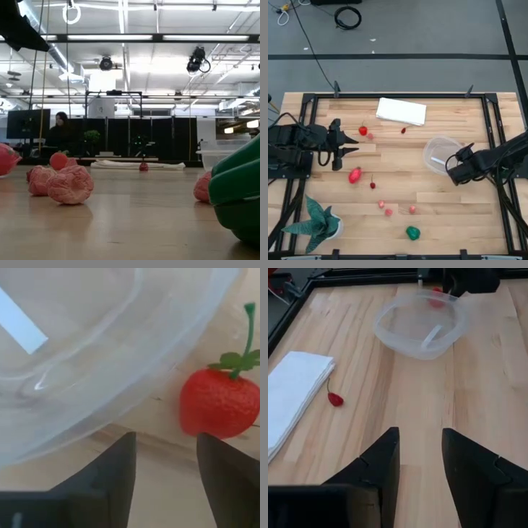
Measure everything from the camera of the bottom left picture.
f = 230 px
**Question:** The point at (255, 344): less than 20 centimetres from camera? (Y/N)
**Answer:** Y

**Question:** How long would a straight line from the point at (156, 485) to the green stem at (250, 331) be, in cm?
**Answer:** Roughly 10.7 centimetres

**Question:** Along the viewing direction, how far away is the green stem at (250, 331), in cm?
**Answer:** Roughly 13.3 centimetres

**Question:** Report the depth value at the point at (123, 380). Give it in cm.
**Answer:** Roughly 13.0 centimetres

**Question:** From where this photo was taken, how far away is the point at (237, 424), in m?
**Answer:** Roughly 0.104 metres

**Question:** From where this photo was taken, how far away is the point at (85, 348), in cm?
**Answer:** Roughly 12.6 centimetres

